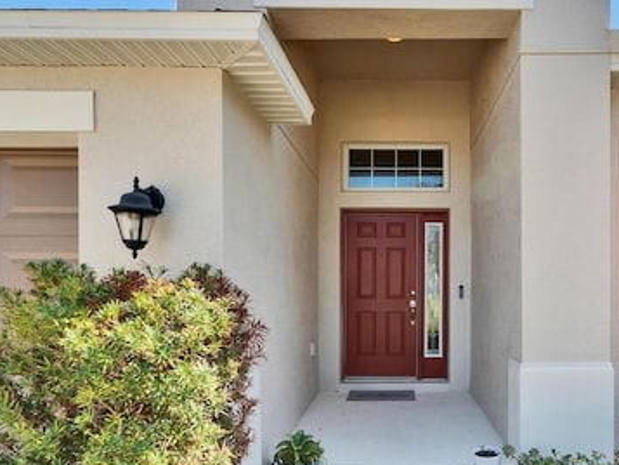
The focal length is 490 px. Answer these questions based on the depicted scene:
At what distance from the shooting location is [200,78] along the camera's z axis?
131 inches

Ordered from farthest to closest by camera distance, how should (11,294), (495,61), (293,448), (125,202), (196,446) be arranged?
(495,61) > (293,448) > (125,202) > (11,294) > (196,446)

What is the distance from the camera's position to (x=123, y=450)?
6.38ft

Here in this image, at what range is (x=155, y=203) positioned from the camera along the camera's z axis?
10.3 ft

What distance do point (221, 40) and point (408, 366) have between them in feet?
14.8

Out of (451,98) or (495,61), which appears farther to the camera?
(451,98)

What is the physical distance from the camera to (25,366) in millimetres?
2323

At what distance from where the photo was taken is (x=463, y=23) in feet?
13.6

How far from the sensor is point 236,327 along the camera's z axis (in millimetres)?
2758

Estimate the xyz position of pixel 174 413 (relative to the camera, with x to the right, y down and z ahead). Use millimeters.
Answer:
(-531, 738, 2042)

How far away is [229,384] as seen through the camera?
8.54ft

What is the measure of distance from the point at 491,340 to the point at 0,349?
392 cm

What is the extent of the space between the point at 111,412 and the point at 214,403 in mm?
386

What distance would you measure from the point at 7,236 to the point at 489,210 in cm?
403

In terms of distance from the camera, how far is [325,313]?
6.23 meters

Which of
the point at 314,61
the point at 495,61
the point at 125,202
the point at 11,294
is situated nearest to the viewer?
the point at 11,294

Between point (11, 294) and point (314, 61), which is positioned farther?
point (314, 61)

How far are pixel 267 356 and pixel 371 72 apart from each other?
388 cm

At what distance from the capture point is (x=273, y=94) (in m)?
3.65

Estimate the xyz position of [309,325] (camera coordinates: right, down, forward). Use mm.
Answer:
(24, 1076, 5630)

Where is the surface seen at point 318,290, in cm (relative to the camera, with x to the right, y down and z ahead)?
(14, 75, 624)

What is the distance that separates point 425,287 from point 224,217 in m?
3.64

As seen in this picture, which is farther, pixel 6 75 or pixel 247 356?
pixel 6 75
